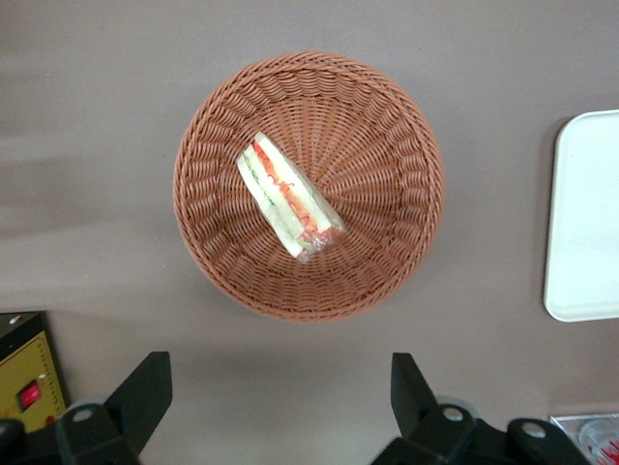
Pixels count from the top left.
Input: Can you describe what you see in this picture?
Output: I see a wrapped sandwich in a round brown wicker basket on a grey surface, with a white tray to the right, part of a yellow and black box with a red button at the lower left, and black gripper fingers at the bottom.
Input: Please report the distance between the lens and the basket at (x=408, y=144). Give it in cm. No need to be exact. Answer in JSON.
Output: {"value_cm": 41}
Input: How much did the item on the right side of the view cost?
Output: I can't tell its price from a photo.
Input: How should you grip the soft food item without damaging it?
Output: I should close my fingers gently around its sides and use only light force so it isn't squashed.
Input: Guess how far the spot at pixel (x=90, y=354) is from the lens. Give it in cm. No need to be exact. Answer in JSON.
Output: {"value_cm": 52}
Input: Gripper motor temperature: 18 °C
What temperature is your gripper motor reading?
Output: My gripper motor is reading 18 °C.
